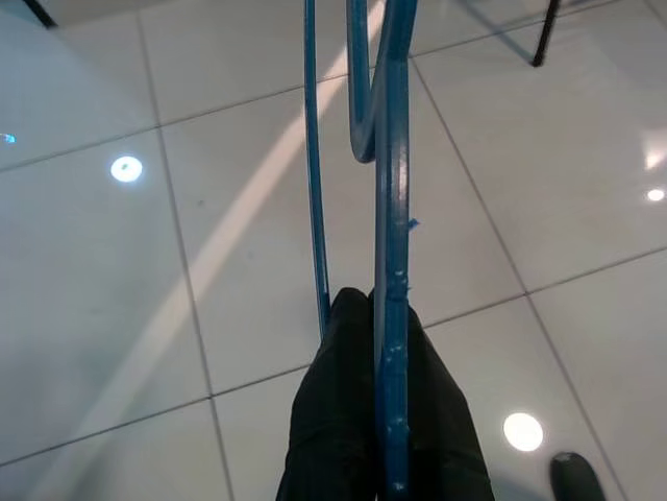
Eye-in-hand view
The scene depth at point column 502, row 355 is 64.9 cm.
Taking depth into account, point column 195, row 349 and point column 502, row 355 are 48.4 cm apart.
Point column 501, row 232 has a depth from the camera of 72.7 cm.
Point column 611, row 432 and point column 501, row 232 are 33.9 cm apart.
